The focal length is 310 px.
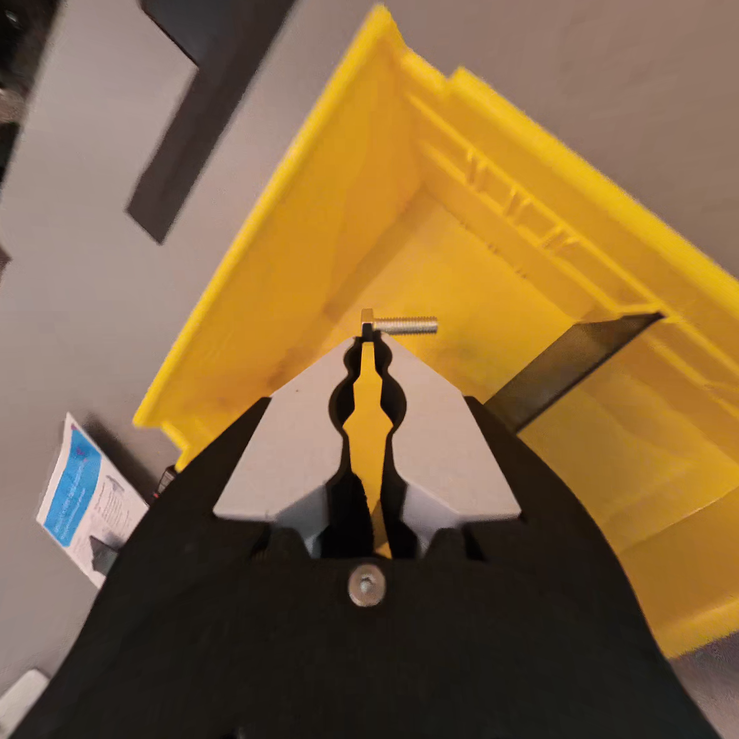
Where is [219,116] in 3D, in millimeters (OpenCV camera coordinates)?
(-113, -191, 234)

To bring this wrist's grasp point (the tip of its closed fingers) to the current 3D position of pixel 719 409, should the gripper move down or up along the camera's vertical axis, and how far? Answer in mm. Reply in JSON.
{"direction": "down", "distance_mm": 34}

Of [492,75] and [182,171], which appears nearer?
[492,75]

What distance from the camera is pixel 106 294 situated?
0.983ft

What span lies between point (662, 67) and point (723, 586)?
0.267 meters

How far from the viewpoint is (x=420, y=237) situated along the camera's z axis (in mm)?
207

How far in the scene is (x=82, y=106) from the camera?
267mm

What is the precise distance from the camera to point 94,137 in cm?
26.9

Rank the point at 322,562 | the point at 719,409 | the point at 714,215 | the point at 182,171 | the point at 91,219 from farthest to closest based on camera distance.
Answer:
the point at 91,219
the point at 182,171
the point at 714,215
the point at 719,409
the point at 322,562

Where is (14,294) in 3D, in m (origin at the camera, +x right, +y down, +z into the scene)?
(-0.388, -0.082, 0.339)

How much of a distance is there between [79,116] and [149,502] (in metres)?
0.373

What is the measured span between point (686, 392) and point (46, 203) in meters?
0.521

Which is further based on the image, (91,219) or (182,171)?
(91,219)

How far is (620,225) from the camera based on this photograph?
9.9cm

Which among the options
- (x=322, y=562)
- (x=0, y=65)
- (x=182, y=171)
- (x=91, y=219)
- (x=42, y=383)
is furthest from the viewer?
(x=0, y=65)

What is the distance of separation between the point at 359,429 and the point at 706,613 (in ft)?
0.692

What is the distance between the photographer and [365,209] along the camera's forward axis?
178 millimetres

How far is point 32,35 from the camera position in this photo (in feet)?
3.649

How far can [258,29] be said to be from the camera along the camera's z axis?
21.4cm

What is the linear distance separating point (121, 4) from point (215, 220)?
17.5 cm

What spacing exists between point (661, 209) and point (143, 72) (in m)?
0.377

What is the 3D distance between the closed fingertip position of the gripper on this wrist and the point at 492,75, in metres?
0.175

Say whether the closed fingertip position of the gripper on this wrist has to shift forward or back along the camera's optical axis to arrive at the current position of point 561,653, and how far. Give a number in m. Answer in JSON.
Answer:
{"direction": "back", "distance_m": 0.109}

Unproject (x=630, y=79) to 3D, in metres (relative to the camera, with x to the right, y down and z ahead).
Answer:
(0.139, -0.154, 0.165)

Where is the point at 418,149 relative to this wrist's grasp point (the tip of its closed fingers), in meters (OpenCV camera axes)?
(0.025, -0.097, 0.007)

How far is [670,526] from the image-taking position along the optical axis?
193 millimetres

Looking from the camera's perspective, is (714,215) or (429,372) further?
(714,215)
